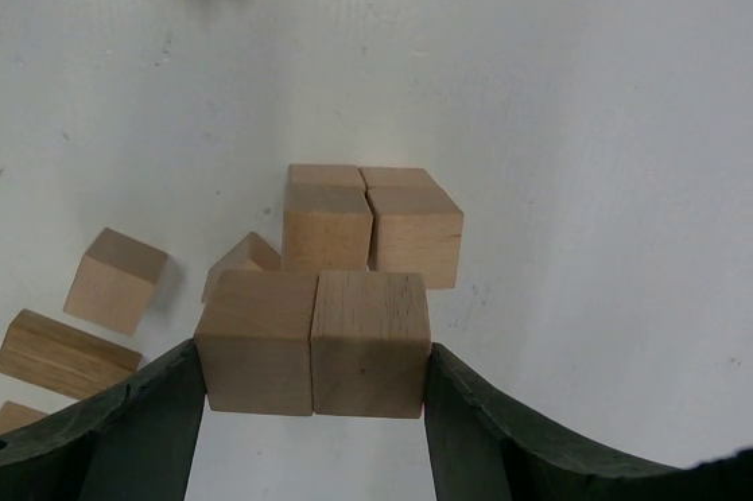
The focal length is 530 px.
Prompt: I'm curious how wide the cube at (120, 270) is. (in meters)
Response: 0.030 metres.

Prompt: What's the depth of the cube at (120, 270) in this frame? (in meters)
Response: 0.214 metres.

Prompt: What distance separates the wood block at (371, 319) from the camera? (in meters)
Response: 0.134 metres.

